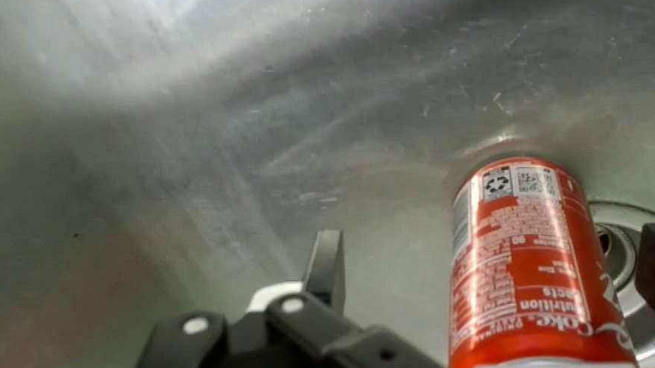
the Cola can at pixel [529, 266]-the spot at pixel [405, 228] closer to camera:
Cola can at pixel [529, 266]
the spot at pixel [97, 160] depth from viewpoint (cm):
23.2
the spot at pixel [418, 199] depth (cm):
23.6
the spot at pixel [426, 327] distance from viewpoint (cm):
26.4
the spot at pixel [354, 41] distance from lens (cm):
20.8
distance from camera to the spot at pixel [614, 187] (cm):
21.4
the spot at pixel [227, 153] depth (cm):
24.2
